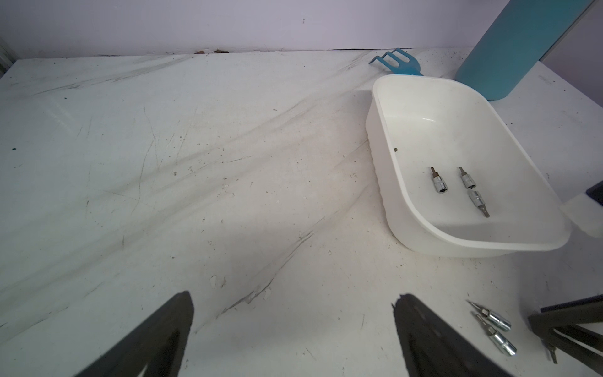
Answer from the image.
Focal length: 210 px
The storage box at pixel <388, 183> lies roughly 18.9 cm from the fingertips.
